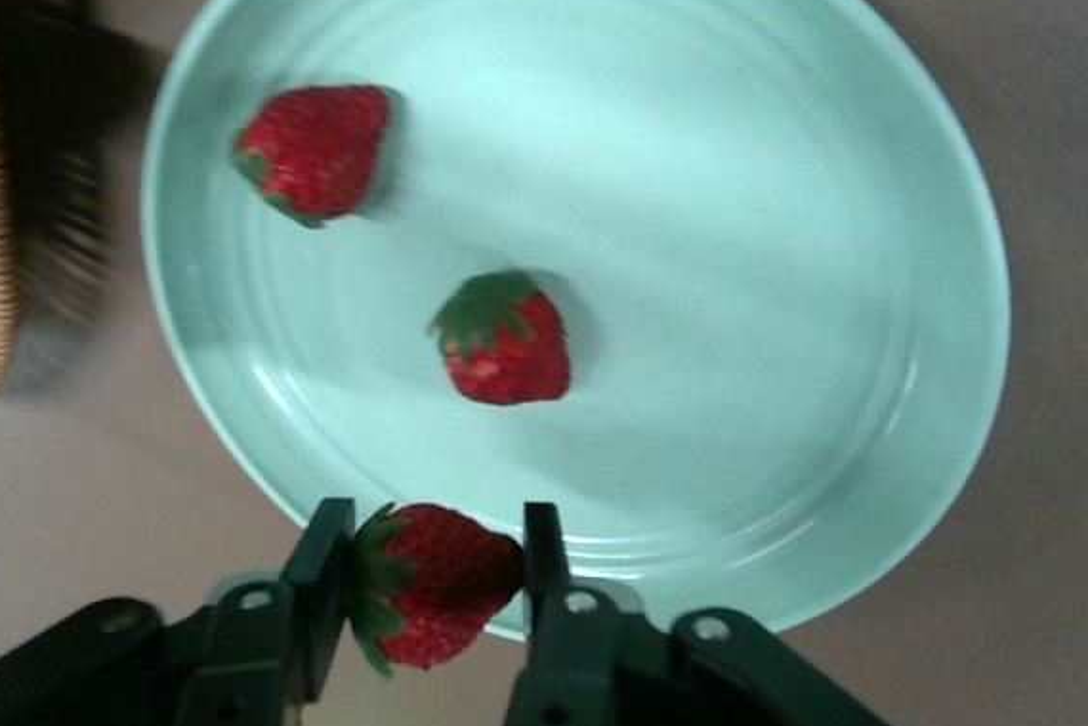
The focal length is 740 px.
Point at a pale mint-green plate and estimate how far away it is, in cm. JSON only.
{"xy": [859, 111], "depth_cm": 13.7}
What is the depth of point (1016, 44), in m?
0.136
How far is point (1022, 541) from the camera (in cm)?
17.9
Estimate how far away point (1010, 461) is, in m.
0.171
